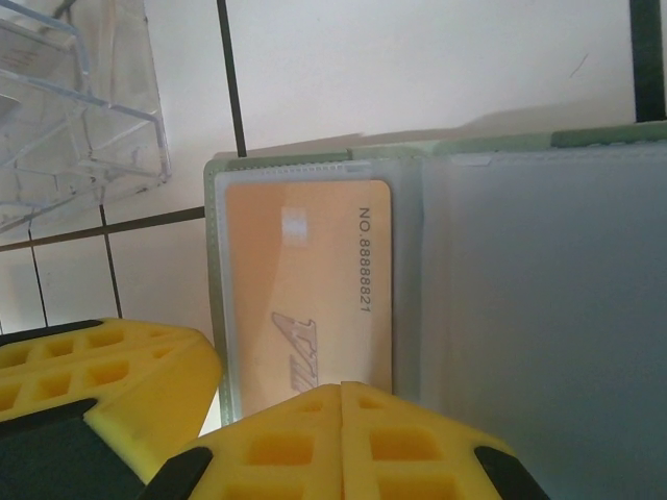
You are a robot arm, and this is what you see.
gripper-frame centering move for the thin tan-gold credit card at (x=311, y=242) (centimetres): left: 0.8 and up: 2.8
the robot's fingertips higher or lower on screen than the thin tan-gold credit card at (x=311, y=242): lower
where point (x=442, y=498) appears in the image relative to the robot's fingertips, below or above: below
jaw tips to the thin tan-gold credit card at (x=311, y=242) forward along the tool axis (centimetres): 2.9
